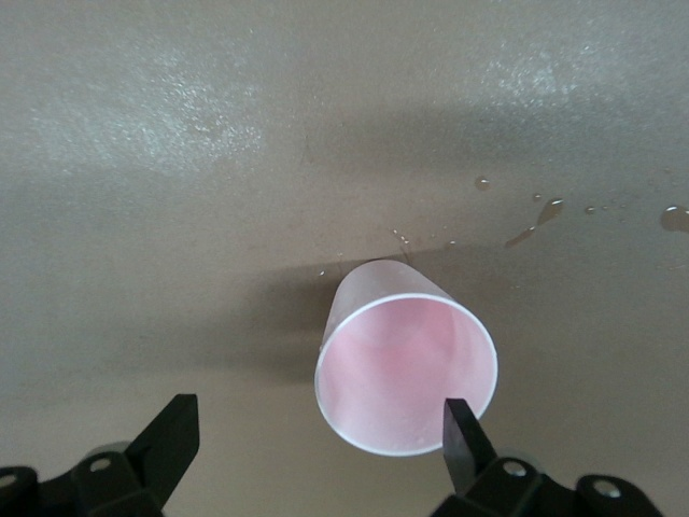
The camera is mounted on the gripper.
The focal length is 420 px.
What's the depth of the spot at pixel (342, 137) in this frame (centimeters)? 22.3 centimeters
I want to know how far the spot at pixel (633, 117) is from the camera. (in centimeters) 22.8 centimeters
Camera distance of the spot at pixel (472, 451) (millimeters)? 116 millimeters
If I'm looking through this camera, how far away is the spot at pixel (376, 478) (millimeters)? 294 millimeters
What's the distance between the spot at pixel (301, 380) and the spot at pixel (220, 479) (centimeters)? 9.8 centimeters
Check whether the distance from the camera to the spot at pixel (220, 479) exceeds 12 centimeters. Yes
